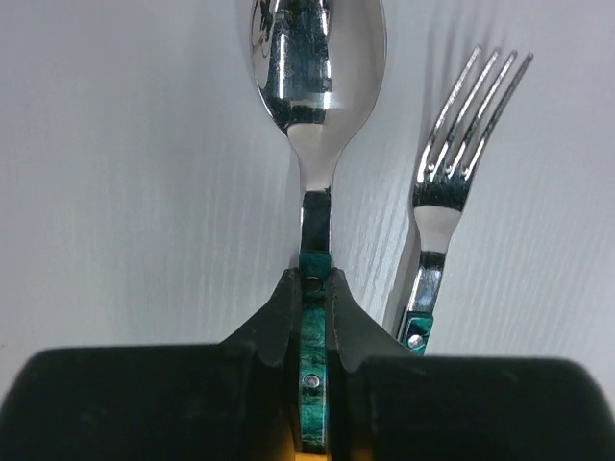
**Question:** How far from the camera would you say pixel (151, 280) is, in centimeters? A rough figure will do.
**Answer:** Approximately 14 cm

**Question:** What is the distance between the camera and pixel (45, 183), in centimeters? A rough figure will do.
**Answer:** Approximately 13 cm

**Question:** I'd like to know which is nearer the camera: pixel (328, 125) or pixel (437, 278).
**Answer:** Pixel (328, 125)

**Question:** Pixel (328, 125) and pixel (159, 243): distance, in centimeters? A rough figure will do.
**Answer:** Approximately 7 cm

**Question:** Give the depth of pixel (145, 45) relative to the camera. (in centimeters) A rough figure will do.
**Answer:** Approximately 12 cm

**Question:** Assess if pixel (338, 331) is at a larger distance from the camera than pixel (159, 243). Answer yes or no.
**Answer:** No

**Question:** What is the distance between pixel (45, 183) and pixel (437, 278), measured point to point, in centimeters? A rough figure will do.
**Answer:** Approximately 15 cm

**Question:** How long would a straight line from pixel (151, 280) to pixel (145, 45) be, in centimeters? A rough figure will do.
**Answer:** Approximately 8 cm

